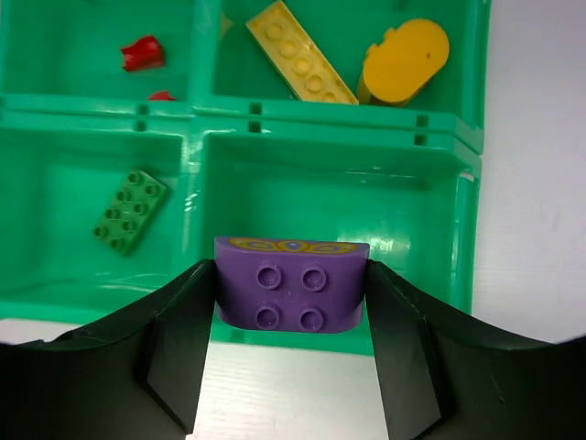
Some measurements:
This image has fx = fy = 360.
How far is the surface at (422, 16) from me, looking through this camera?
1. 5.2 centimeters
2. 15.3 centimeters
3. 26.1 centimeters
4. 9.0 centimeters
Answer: 3
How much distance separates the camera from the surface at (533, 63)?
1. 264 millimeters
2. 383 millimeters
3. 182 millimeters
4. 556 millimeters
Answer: 1
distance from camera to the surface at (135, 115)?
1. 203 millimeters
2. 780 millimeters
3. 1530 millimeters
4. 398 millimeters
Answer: 1
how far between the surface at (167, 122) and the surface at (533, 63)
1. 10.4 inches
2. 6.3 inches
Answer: 1
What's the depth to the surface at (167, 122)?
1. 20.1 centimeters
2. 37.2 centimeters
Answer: 1
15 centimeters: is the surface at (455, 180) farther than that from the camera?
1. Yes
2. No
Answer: 1
